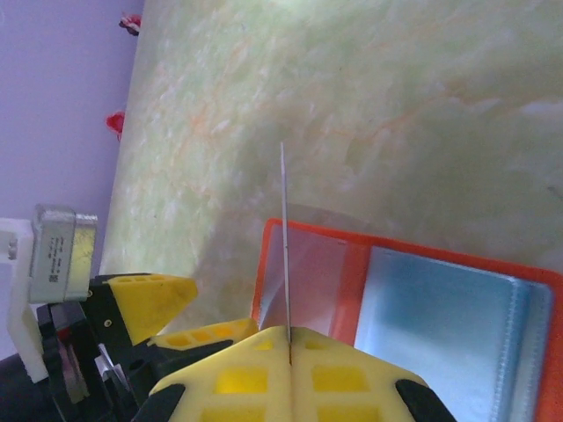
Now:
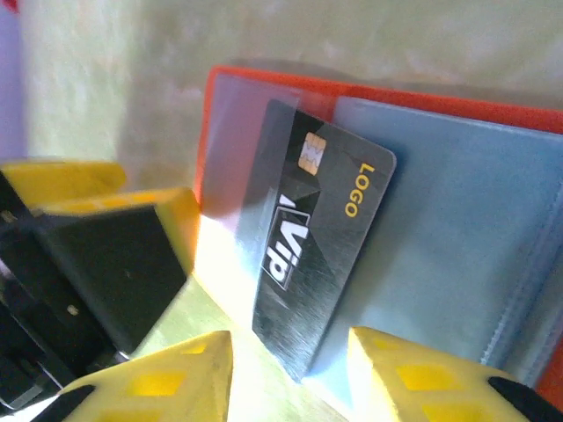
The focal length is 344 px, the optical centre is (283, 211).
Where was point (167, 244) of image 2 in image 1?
hidden
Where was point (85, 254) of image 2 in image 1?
hidden
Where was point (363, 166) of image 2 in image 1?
moved
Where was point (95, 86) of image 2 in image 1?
[186, 206]
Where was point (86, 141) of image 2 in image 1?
[170, 247]
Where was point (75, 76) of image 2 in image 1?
[167, 194]
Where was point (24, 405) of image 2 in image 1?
out of view
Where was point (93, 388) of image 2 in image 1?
on the gripper
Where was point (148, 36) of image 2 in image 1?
[240, 180]
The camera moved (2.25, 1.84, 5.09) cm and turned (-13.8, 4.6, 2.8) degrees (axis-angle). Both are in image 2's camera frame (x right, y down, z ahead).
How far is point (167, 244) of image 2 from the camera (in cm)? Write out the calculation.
In image 1: hidden, so can't triangulate
Depth ≈ 12.9 cm
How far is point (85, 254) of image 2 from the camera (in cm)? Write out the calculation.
In image 1: hidden, so can't triangulate
Depth ≈ 10.8 cm
